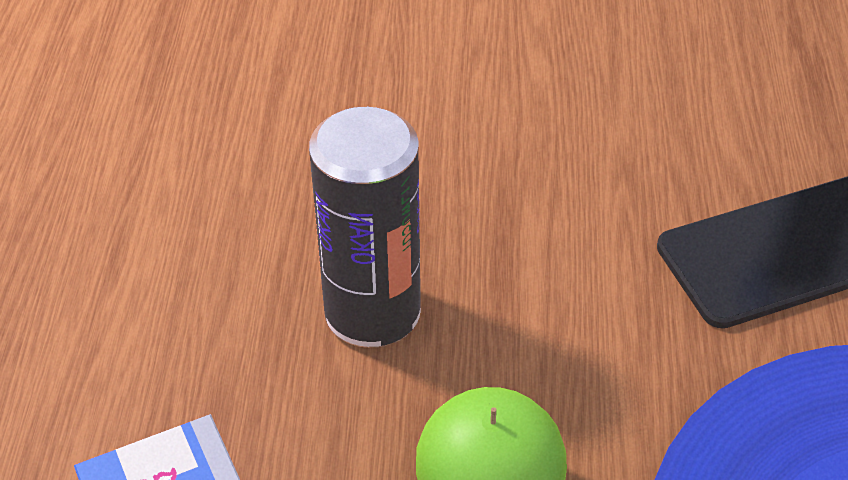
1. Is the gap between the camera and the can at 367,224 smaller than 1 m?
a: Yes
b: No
a
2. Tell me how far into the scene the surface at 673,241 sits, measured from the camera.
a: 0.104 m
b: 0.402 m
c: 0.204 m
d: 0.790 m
d
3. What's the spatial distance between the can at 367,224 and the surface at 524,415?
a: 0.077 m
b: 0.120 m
b
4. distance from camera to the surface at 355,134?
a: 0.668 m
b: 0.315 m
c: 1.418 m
a
